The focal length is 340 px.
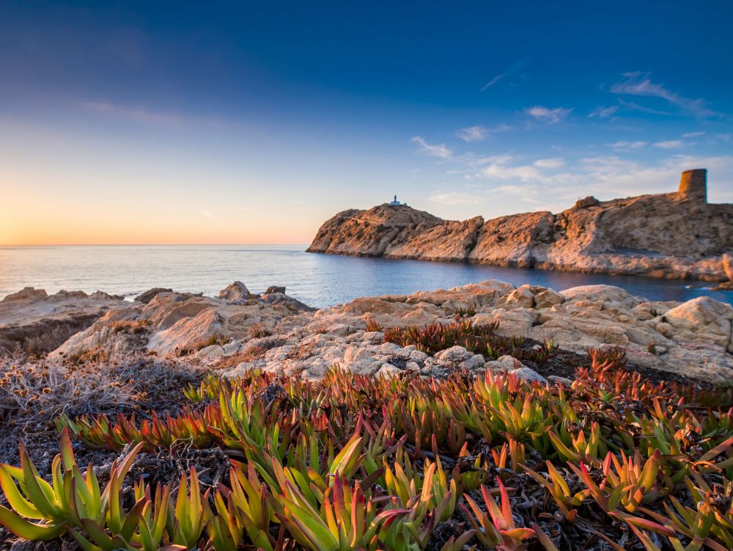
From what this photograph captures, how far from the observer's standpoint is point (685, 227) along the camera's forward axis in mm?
46188

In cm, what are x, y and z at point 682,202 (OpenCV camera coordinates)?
(4642, -1065, 4934)

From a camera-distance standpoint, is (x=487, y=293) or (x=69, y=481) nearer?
(x=69, y=481)

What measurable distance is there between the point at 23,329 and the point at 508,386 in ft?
49.0

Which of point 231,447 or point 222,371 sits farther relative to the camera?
point 222,371

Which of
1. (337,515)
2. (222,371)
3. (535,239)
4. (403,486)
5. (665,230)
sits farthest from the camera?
(535,239)

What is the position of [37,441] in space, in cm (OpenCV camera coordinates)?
(-255, 128, 261)

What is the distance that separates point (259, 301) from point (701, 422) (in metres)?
16.0

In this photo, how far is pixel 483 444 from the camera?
79.1 inches

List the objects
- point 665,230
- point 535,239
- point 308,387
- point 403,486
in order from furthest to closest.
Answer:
point 535,239 > point 665,230 > point 308,387 > point 403,486

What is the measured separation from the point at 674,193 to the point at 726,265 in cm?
2015

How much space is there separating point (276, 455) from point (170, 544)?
0.61m

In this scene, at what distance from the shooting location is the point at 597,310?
8.52m

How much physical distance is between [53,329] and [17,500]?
14201 millimetres

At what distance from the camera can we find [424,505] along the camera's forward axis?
4.04ft

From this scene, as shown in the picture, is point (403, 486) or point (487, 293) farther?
point (487, 293)

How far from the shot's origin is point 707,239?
44.1 m

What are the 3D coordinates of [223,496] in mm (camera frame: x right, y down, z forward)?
(-598, 926, 1411)

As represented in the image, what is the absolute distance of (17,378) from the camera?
3.45 metres

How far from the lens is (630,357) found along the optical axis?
566 cm

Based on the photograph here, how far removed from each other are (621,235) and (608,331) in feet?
182

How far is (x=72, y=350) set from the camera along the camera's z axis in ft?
27.2

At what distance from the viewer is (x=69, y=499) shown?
1121mm
